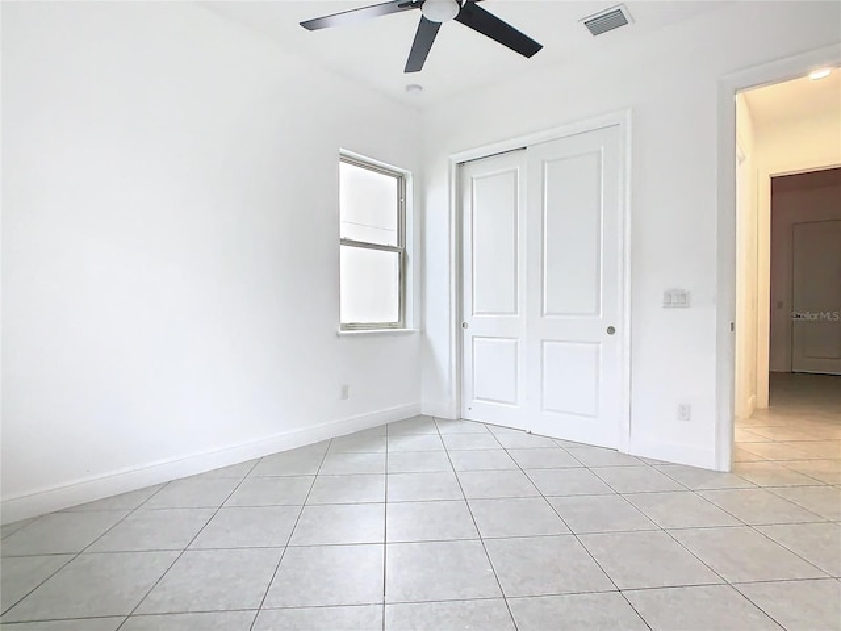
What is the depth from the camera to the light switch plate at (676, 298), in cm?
285.0
